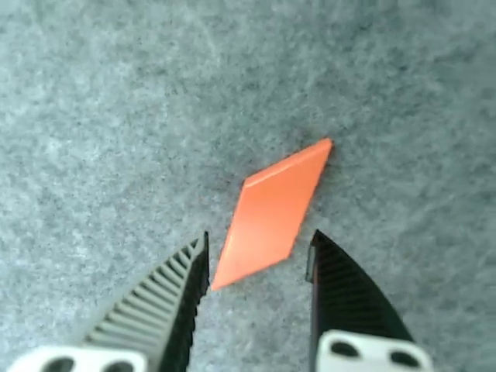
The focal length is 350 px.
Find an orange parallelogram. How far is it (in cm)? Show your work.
Pixel: (276, 194)
Endpoints: (239, 201), (299, 225)
Size in pixels = √((299 − 239)² + (225 − 201)²) = 65 px
Physical size ≈ 2.5 cm
Distance = focal length × physical size / size in pixels = 350 × 2.5 / 65 = 13.5 cm
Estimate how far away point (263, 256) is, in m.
0.139
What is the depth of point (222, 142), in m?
0.130
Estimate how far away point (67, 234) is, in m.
0.144
